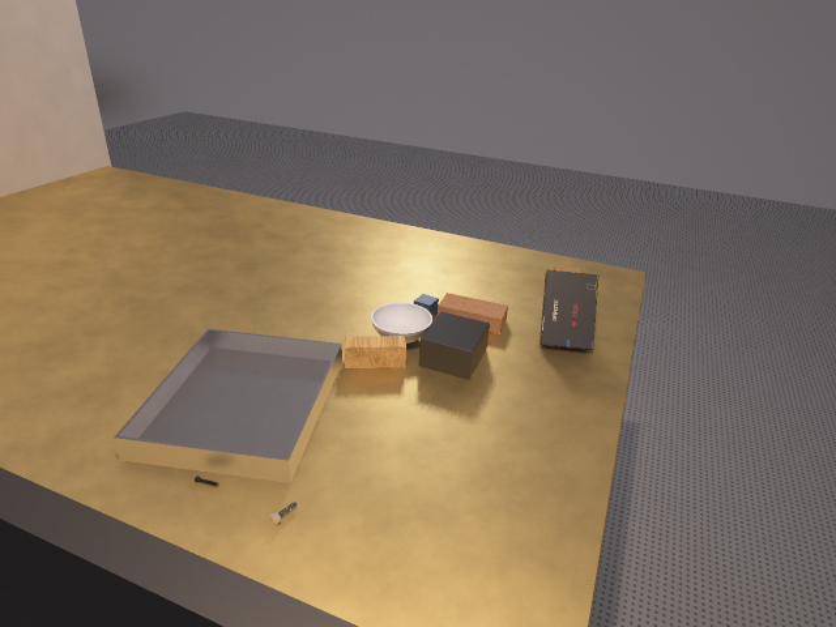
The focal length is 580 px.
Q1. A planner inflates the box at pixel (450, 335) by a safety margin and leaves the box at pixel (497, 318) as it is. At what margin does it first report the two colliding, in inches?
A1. 1.9

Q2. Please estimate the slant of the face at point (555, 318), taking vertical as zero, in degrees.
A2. 37

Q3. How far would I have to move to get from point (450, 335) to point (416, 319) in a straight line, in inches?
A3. 4.2

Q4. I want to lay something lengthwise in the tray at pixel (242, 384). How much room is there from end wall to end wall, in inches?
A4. 8.9

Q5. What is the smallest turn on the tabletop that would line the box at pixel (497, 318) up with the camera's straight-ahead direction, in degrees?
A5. 72

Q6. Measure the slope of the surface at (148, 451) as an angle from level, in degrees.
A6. 90

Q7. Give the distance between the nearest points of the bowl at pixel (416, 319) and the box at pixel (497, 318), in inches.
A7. 1.4

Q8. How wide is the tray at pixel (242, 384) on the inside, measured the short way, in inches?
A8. 7.4

